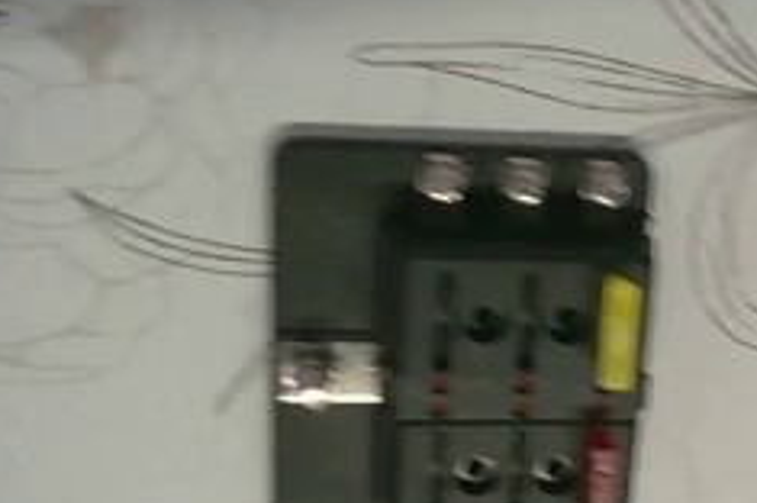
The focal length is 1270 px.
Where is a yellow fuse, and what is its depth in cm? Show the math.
Pixel: (620, 336)
Opposite edges: (615, 392), (623, 280)
Span in the image = sqrt((623 - 615)^2 + (392 - 280)^2) = 112 px
Physical span: about 2.1 cm
Distance = focal length * physical span / span in the image = 1270 * 2.1 / 112 = 23.8 cm
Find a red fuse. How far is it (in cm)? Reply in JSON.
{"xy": [603, 459], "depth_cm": 24.2}
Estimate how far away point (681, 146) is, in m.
0.241
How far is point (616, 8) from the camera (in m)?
0.230
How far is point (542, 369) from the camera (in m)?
0.231
